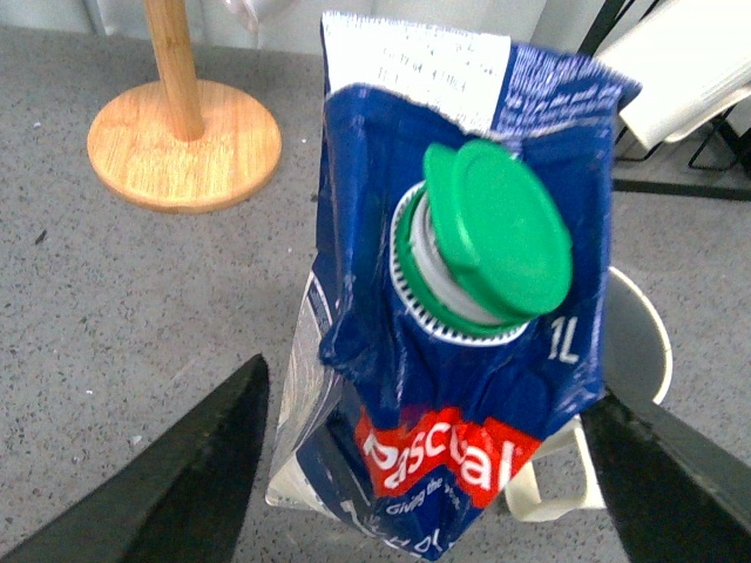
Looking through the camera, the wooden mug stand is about 12.8 in away.
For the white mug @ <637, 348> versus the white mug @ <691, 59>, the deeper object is the white mug @ <691, 59>.
